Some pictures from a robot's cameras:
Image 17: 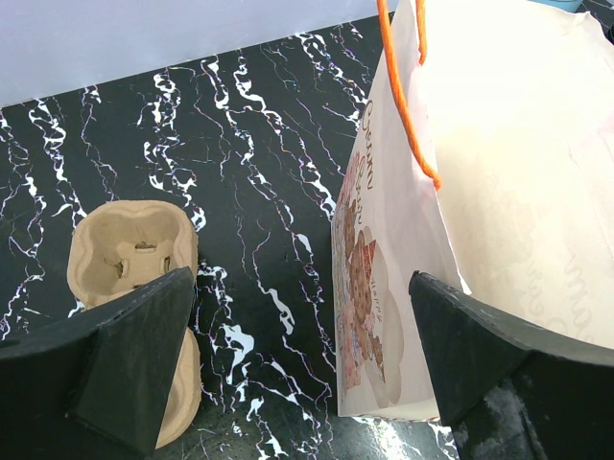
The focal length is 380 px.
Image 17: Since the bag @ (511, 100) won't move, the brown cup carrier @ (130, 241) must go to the right in the image to meet it.
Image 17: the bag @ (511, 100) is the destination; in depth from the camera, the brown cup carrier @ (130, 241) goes closer
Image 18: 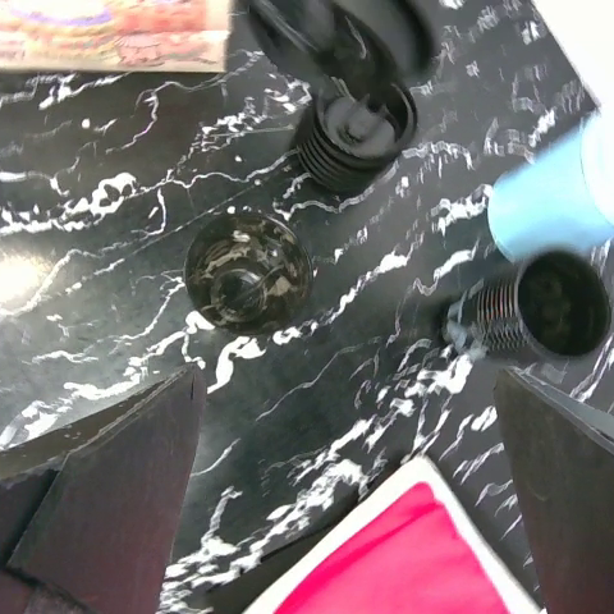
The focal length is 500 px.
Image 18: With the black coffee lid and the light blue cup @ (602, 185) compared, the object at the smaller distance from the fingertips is the black coffee lid.
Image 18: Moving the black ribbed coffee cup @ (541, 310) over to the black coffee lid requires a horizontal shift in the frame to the left.
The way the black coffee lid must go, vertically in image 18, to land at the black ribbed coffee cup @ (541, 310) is down.
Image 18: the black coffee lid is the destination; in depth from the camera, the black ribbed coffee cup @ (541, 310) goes closer
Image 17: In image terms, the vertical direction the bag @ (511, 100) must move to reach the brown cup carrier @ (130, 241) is down.
